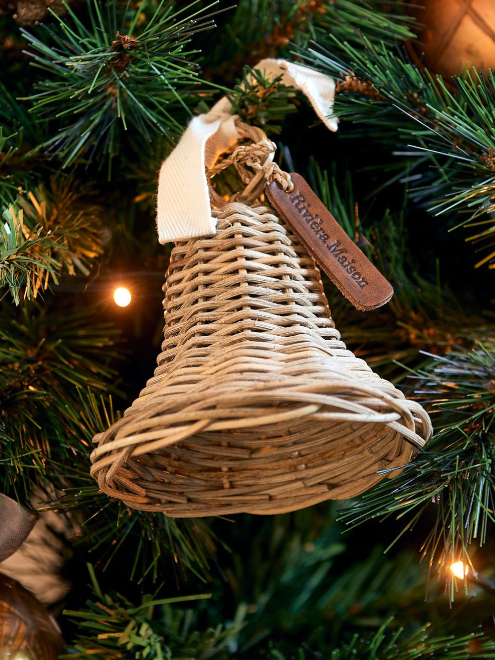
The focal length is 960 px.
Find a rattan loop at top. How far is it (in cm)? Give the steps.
Location: (251, 167)
Opposite edges: (221, 207), (267, 138)
Size in pixels = √((267 - 221)² + (207 - 138)²) = 83 px
True size ≈ 2.5 cm
Distance from the camera = focal length × true size / size in pixels = 960 × 2.5 / 83 = 28.9 cm
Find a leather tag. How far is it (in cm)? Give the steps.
Location: (330, 245)
Opposite edges: (274, 181), (380, 305)
Size in pixels = √((380 - 274)² + (305 - 181)²) = 163 px
True size ≈ 4.8 cm
Distance from the camera = focal length × true size / size in pixels = 960 × 4.8 / 163 = 28.3 cm
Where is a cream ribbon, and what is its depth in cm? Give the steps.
Location: (215, 142)
Opposite edges: (156, 218), (311, 69)
Size in pixels = √((311 - 156)² + (218 - 69)²) = 215 px
True size ≈ 6.5 cm
Distance from the camera = focal length × true size / size in pixels = 960 × 6.5 / 215 = 29.0 cm
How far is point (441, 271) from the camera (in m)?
0.376
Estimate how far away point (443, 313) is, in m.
0.347
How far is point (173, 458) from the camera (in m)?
0.284
